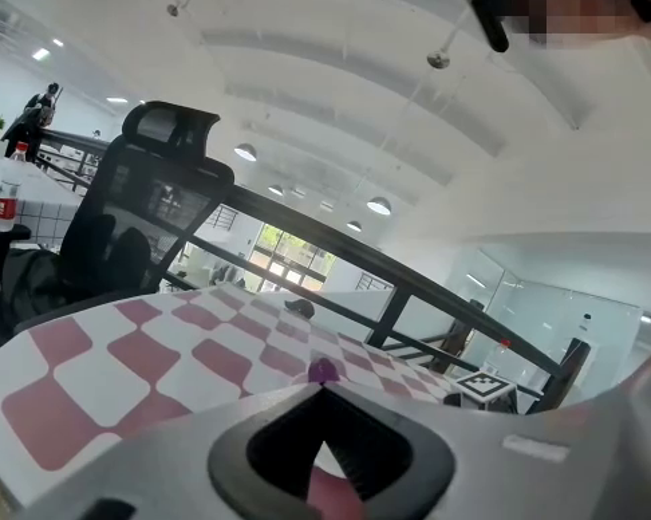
Q1. How far does the camera sit from the spot at [358, 207]? No need to be exact.
A1. approx. 6.0 m

Q2. What's the camera's distance to the spot at [477, 165]? No need to be exact.
A2. approx. 3.1 m

Q3. How far off is the spot at [394, 164] from whoever took this picture? No need to be exact.
A3. approx. 4.2 m

Q4. In three-dimensional space, how far apart are the spot at [417, 121] and the spot at [263, 334]? No need to be exact.
A4. approx. 4.0 m

Q5. I'm checking: the spot at [417, 121] further than 7.4 m from the camera? Answer yes or no.
A5. no

Q6. Which of the spot at [245, 150] or the spot at [277, 353] is the shorter distance from the camera?
A6. the spot at [277, 353]

Q7. Guess how far the spot at [263, 334] is from the lens. No need to be exact.
A7. approx. 0.4 m

